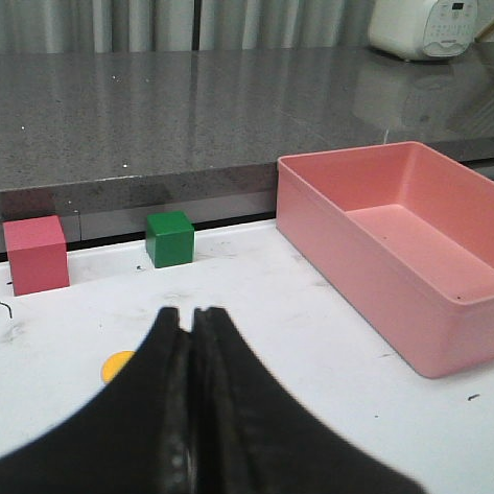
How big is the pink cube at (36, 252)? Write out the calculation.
True size ≈ 8.1 cm
Endpoints: (31, 218), (43, 290)
Size in the image = √((43 - 31)² + (290 - 218)²) = 73 px
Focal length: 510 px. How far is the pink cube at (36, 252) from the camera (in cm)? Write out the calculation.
Depth = focal length × true size / size in the image = 510 × 8.1 / 73 = 56.6 cm
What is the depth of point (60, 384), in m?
0.458
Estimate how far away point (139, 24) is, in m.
1.158
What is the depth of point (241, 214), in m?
0.711
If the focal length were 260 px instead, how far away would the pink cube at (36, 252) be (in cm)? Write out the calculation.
Depth = focal length × true size / size in the image = 260 × 8.1 / 73 = 28.8 cm
